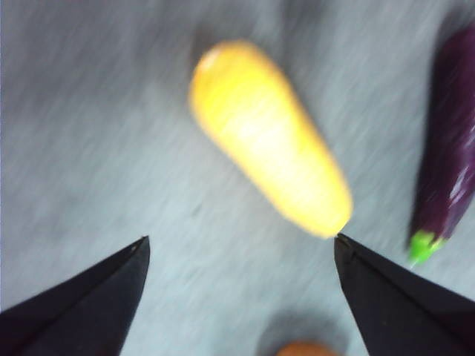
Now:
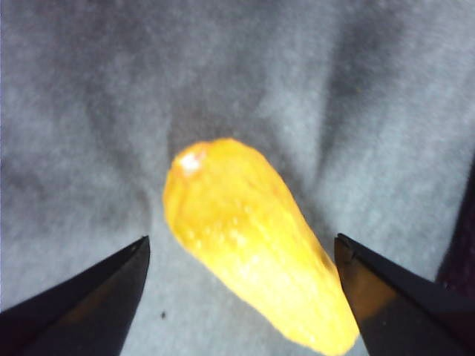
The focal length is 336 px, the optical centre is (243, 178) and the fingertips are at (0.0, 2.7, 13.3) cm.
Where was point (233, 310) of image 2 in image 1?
[250, 209]
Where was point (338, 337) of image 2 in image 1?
[333, 210]
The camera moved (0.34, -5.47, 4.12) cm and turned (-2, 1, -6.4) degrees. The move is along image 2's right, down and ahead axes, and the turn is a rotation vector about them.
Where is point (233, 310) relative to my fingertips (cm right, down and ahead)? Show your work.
In image 1: (250, 209)
Lens distortion: small
With the camera's turn undone = (250, 209) rotated by (2, -1, 6.4) degrees = (241, 197)
Shift in y = 197 − 310 = -113 px
Pixels from centre = 197 − 178 = 19 px
Depth = (focal length × move down − pixels from centre × move ahead) ÷ shift = (336 × (-5.47) − 19 × 4.12) ÷ (-113) = (-1837.92 − 78.28) ÷ (-113) = -1916.2 ÷ (-113) = 17.0 cm
Right of the camera = (x − centre x) × depth ÷ focal length = (233 − 243) × 17.0 ÷ 336 = -0.5 cm
Down from the camera = (y − centre y) × depth ÷ focal length = (310 − 178) × 17.0 ÷ 336 = 6.7 cm
Offset = (right, down, depth) − fingertips = (-0.5, 6.7, 17.0) − (0.0, 2.7, 13.3) = (-0.5, 4.0, 3.7) cm
Between the fingers? no
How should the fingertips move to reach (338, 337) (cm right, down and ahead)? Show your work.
In image 1: (333, 210)
Lens distortion: small
With the camera's turn undone = (333, 210) rotated by (2, -1, 6.4) degrees = (323, 208)
Shift in y = 208 − 337 = -129 px
Pixels from centre = 208 − 178 = 30 px
Depth = (focal length × move down − pixels from centre × move ahead) ÷ shift = (336 × (-5.47) − 30 × 4.12) ÷ (-129) = (-1837.92 − 123.6) ÷ (-129) = -1961.52 ÷ (-129) = 15.2 cm
Right of the camera = (x − centre x) × depth ÷ focal length = (338 − 243) × 15.2 ÷ 336 = 4.3 cm
Down from the camera = (y − centre y) × depth ÷ focal length = (337 − 178) × 15.2 ÷ 336 = 7.2 cm
Offset = (right, down, depth) − fingertips = (4.3, 7.2, 15.2) − (0.0, 2.7, 13.3) = (4.3, 4.5, 1.9) cm
Between the fingers? no
